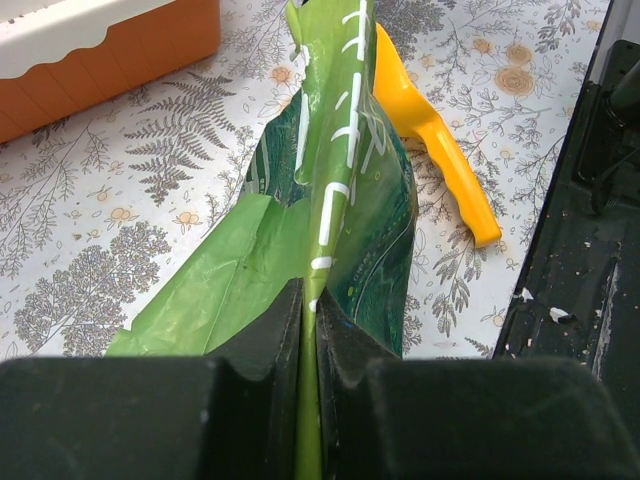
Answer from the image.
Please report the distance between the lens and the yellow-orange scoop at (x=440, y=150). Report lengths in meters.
Looks like 0.325 m.
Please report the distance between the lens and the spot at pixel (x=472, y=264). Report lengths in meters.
Looks like 0.320 m.
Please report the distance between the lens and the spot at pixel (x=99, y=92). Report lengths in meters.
Looks like 0.365 m.
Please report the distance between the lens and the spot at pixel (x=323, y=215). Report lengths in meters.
Looks like 0.124 m.
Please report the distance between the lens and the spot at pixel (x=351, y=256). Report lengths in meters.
Looks like 0.163 m.
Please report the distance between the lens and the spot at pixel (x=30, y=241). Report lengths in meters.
Looks like 0.327 m.
